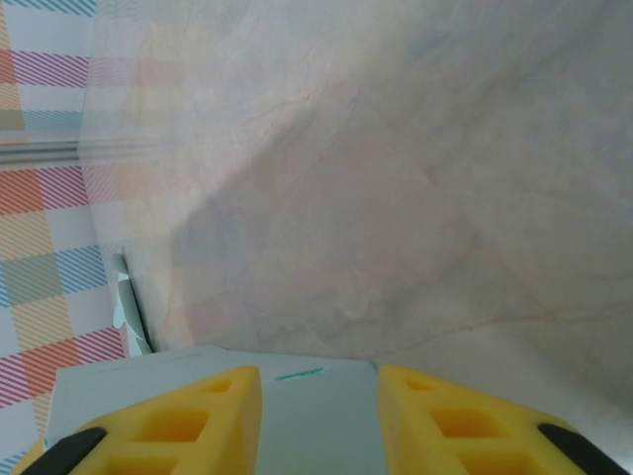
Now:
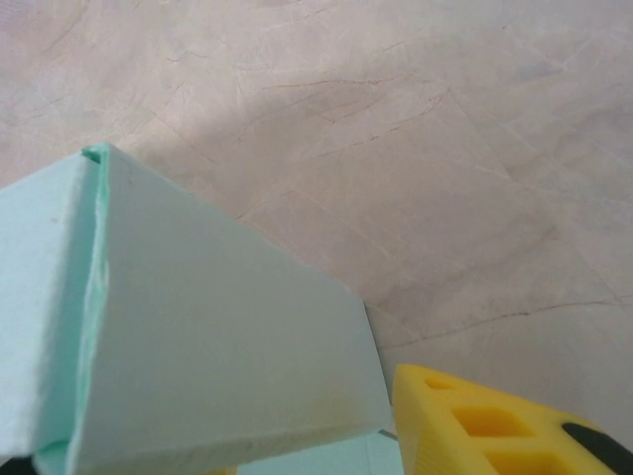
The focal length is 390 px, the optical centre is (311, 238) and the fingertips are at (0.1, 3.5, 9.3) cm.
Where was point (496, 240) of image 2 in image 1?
[432, 253]
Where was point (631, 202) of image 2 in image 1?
[546, 195]
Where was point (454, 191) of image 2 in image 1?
[389, 204]
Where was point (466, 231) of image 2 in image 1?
[407, 245]
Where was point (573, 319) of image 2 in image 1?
[509, 334]
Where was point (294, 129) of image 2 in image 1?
[272, 159]
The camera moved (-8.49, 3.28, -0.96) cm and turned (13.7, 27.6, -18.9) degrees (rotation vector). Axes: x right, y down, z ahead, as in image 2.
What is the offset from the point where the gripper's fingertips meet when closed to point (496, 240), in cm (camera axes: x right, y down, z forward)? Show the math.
Match in image 1: (432, 253)
Lens distortion: small
With the camera's turn undone = (432, 253) rotated by (-13.7, -27.6, 18.9) degrees = (215, 356)
Shift in x = 215 − 496 = -281 px
Pixels from centre = 215 − 311 = -96 px
Depth = (focal length × move right − pixels from centre × move ahead) / shift = (390 × (-8.49) − (-96) × (-0.96)) / (-281) = (-3311.1 − 92.16) / (-281) = -3403.26 / (-281) = 12.1 cm
Right of the camera = (x − centre x) × depth / focal length = (496 − 311) × 12.1 / 390 = 5.7 cm
Down from the camera = (y − centre y) × depth / focal length = (240 − 238) × 12.1 / 390 = 0.1 cm
Offset = (right, down, depth) − fingertips = (5.7, 0.1, 12.1) − (0.1, 3.5, 9.3) = (5.6, -3.4, 2.8) cm
Would the fingertips close on that exact spot? no
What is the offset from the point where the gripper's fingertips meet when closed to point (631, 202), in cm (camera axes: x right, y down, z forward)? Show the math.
Match in image 1: (546, 195)
Lens distortion: small
With the camera's turn undone = (546, 195) rotated by (-13.7, -27.6, 18.9) degrees = (326, 328)
Shift in x = 326 − 631 = -305 px
Pixels from centre = 326 − 311 = 15 px
Depth = (focal length × move right − pixels from centre × move ahead) / shift = (390 × (-8.49) − 15 × (-0.96)) / (-305) = (-3311.1 − (-14.4)) / (-305) = -3296.7 / (-305) = 10.8 cm
Right of the camera = (x − centre x) × depth / focal length = (631 − 311) × 10.8 / 390 = 8.9 cm
Down from the camera = (y − centre y) × depth / focal length = (202 − 238) × 10.8 / 390 = -1.0 cm
Offset = (right, down, depth) − fingertips = (8.9, -1.0, 10.8) − (0.1, 3.5, 9.3) = (8.8, -4.5, 1.5) cm
Would the fingertips close on that exact spot? no
